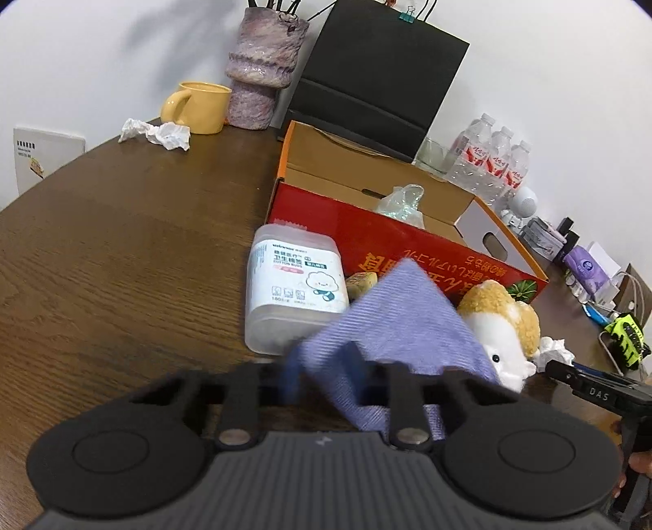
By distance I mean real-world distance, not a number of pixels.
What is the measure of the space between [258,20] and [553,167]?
79.3 cm

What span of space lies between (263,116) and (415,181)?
12.48 inches

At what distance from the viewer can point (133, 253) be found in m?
0.21

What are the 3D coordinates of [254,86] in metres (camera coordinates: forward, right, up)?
(0.475, -0.130, 0.344)

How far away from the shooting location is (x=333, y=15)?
0.39 metres

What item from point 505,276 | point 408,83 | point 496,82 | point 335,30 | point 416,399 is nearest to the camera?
point 416,399

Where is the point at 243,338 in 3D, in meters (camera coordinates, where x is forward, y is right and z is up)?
(0.192, -0.054, -0.043)

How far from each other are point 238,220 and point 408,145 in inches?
15.32

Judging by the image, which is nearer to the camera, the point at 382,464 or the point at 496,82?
the point at 382,464

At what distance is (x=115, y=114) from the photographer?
1.895 ft

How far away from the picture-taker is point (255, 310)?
0.544 feet

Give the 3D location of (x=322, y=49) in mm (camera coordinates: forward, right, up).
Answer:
(432, -4, 393)

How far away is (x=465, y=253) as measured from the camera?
0.26 metres

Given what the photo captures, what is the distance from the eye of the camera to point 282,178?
217 millimetres

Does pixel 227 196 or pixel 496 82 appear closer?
pixel 227 196

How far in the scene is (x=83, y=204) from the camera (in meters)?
0.22

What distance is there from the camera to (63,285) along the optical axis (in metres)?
0.16

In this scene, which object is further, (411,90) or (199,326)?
(411,90)

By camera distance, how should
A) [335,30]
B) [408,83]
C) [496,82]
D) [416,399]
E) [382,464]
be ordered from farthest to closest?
[496,82], [408,83], [335,30], [416,399], [382,464]

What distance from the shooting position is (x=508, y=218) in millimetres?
680

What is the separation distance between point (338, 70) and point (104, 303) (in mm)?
509

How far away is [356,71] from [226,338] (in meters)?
0.50

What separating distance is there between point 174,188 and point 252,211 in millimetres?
92
